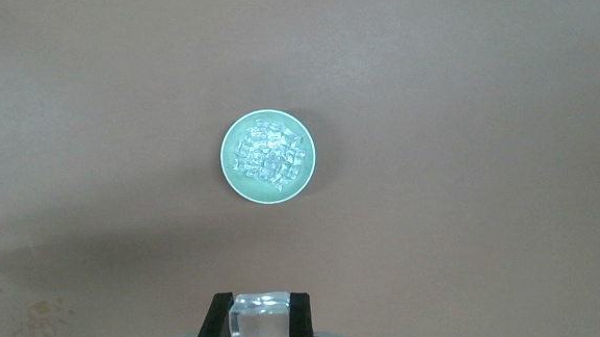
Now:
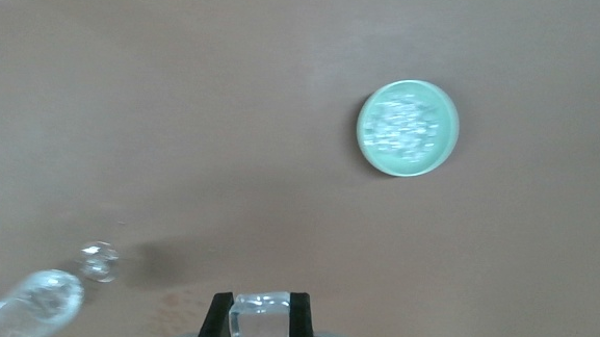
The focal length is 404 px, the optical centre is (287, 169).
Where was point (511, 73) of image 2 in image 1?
[381, 107]
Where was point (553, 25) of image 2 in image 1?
[423, 64]
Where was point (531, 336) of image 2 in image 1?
out of view
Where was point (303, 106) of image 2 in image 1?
[175, 126]
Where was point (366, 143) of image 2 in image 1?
[231, 167]
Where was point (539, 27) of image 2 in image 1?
[409, 65]
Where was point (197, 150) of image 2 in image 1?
[70, 161]
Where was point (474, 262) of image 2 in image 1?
[340, 289]
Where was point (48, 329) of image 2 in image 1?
out of view
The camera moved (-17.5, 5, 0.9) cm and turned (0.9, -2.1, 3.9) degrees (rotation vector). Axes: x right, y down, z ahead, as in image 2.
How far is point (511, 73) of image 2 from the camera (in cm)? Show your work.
Match in image 1: (381, 107)
Lens distortion: small
Corrected for the turn = (381, 107) rotated by (-0.9, 2.1, -3.9) degrees = (392, 106)
Disparity in x = 392 - 511 = -119 px
Pixels from centre = 392 - 287 = 105 px
Depth = (focal length * move right - pixels from centre * move ahead) / disparity = (404 * (-17.5) - 105 * 0.9) / (-119) = (-7070 - 94.5) / (-119) = -7164.5 / (-119) = 60.2 cm
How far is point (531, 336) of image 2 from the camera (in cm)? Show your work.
Match in image 1: out of view, so can't triangulate
Estimated depth: about 65.5 cm
